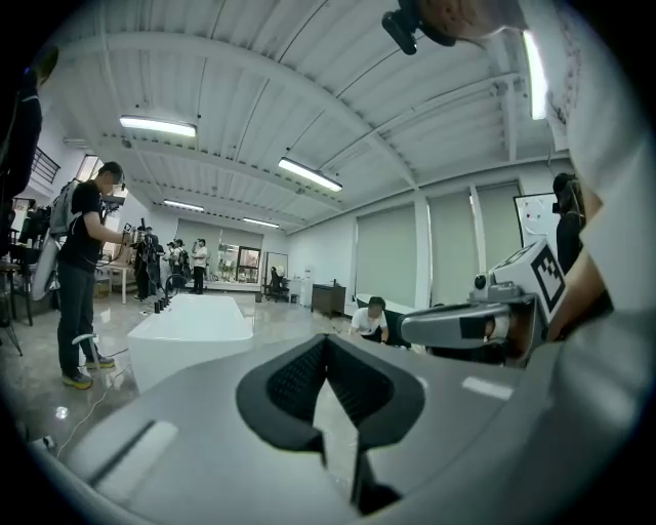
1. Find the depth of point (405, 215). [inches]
111.4 in.
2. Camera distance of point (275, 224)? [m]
4.759 m.
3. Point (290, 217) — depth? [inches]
184.4 in.
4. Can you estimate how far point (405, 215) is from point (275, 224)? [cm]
377.8 cm.
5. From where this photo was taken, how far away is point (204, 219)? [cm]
425.7 cm.
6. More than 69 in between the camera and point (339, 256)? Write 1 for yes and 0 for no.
1
